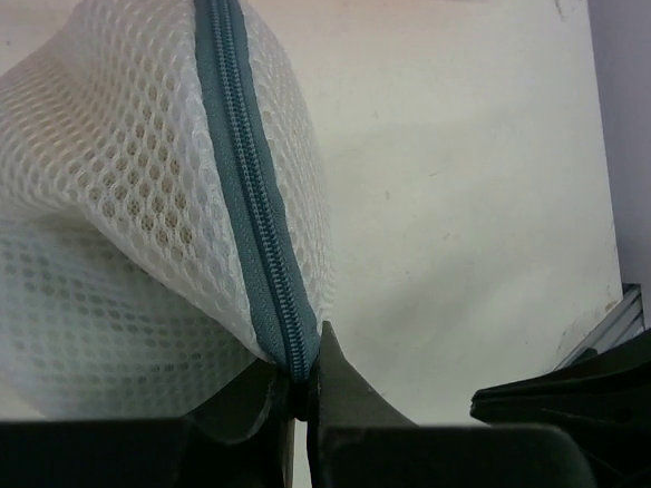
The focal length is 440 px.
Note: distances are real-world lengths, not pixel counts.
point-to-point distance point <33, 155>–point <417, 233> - 310 millimeters.
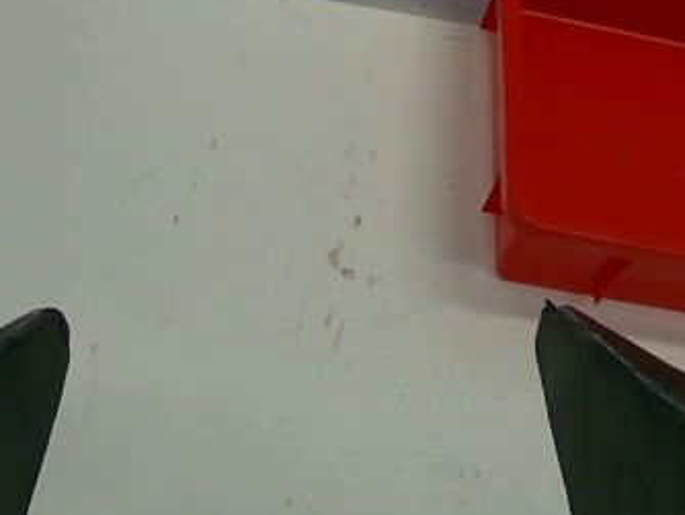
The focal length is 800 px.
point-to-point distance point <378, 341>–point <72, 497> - 169 millimeters.
